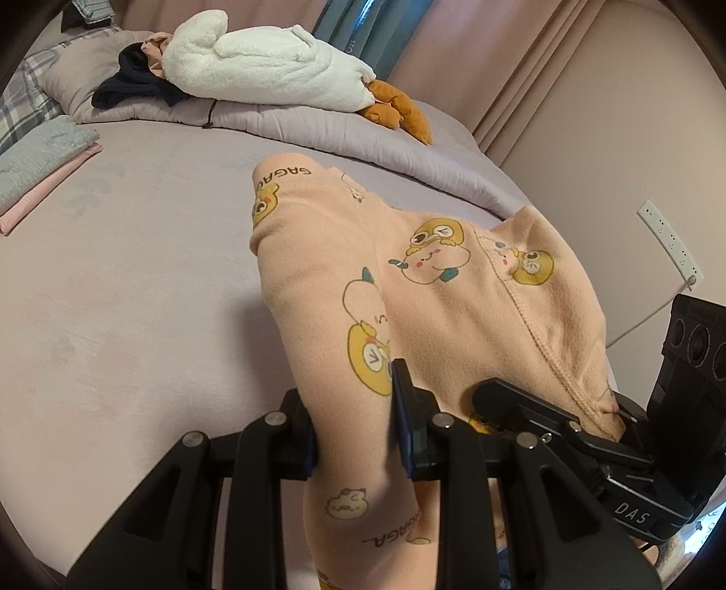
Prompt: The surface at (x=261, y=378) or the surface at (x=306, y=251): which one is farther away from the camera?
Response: the surface at (x=261, y=378)

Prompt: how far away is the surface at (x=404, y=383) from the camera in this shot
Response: 9.3 centimetres

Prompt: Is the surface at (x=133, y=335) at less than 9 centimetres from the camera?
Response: no

